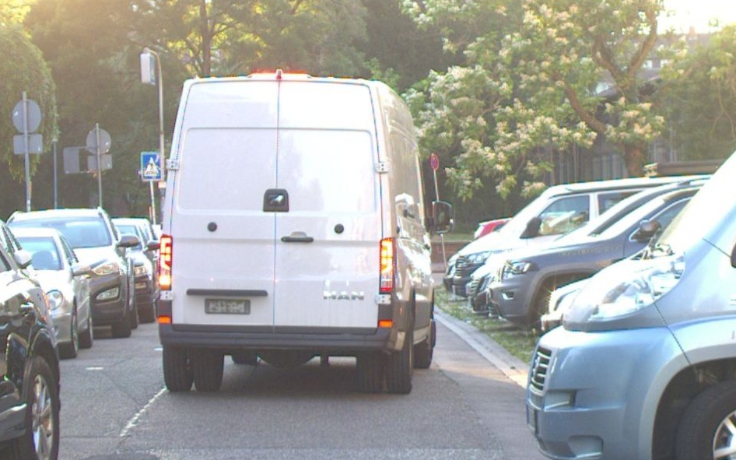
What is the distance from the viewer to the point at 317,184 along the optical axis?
2104 cm

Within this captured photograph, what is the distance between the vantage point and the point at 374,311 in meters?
21.0

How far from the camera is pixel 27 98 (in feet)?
187

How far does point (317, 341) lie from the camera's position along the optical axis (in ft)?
69.1

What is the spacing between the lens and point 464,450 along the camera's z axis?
16.6 metres

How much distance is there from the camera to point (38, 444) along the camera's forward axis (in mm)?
14142

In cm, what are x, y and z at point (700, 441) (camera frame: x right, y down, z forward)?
(161, 102, 1297)

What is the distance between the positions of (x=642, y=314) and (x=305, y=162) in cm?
816

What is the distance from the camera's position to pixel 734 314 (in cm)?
1305

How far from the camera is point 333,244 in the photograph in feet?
69.0

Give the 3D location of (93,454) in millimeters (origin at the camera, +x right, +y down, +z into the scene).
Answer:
(-1698, 1377, 16465)

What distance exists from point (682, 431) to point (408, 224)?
7.86m

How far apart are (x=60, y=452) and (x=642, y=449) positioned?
324 cm

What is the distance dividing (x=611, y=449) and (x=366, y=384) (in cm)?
893

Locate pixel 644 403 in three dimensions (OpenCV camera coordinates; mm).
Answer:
(1353, 844, 13063)

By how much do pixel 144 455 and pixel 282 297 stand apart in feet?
15.7

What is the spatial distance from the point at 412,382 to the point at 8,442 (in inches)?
347

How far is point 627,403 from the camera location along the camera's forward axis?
42.9ft
